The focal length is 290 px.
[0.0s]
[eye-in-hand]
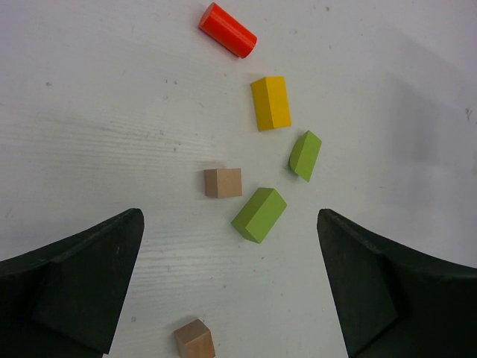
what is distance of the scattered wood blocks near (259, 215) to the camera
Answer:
27.2cm.
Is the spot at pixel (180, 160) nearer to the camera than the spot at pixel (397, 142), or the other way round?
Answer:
The spot at pixel (180, 160).
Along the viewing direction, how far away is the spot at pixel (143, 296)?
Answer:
23.8cm.
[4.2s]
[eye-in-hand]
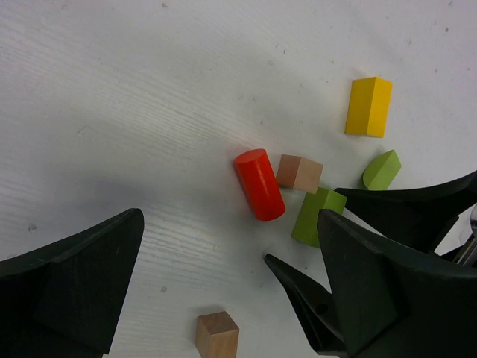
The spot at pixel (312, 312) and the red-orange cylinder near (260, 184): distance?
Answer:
10.1cm.
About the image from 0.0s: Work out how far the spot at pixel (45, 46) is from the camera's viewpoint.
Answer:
20.0cm.
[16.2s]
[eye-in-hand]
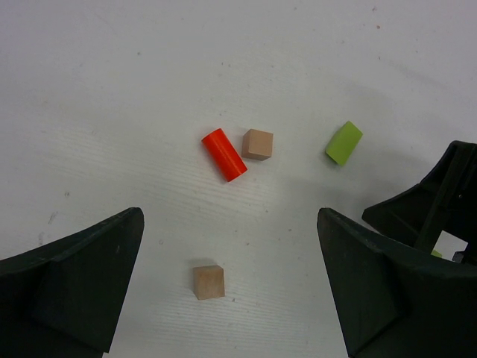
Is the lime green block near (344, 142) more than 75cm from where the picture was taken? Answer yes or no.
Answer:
No.
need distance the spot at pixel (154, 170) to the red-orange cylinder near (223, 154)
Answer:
6.8cm.
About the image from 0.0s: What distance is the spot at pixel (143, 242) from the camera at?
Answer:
23.7cm.
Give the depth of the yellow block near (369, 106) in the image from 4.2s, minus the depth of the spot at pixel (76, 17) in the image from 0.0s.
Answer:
4.2cm.
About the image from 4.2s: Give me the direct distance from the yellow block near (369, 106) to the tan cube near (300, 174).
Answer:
9.4cm.
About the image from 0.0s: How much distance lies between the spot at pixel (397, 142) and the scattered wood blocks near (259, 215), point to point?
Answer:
29.8cm.
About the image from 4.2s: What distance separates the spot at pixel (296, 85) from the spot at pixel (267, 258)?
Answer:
14.4cm.
